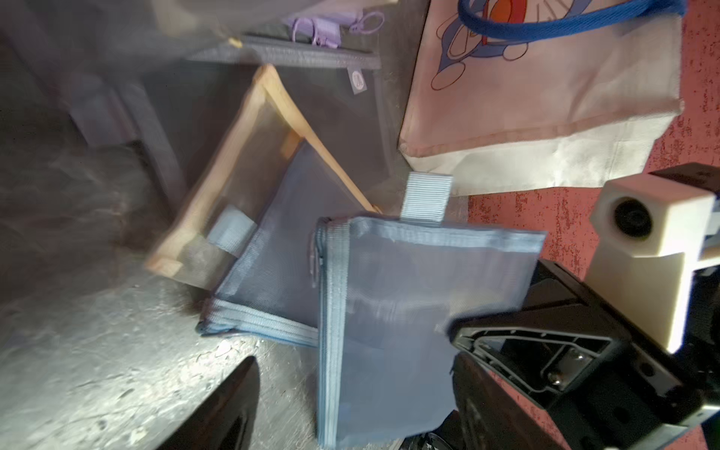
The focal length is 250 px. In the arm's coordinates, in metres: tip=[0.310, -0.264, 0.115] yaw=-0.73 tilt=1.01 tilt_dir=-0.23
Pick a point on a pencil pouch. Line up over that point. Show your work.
Pencil pouch: at (409, 311)
Where the gripper would land: (240, 314)
Error right in the picture ≈ 0.056 m
Error up in the picture ≈ 0.000 m
Picture right, in the arm's axes = (cos(yaw), sin(yaw)) = (cos(-0.73), sin(-0.73)) = (0.745, -0.667)
Picture up, in the arm's axes = (-sin(yaw), cos(yaw)) = (0.667, 0.745)
Move = error right × picture right + error up × picture up = 0.056 × (0.745, -0.667) + 0.000 × (0.667, 0.745) = (0.042, -0.037) m
Goal = tip + move = (0.310, -0.264) + (0.042, -0.037) = (0.352, -0.301) m
Distance to move = √(0.042² + (-0.037)²) = 0.056 m
Lined up before moving (within 0.02 m)? 0.056 ≥ 0.02, so no
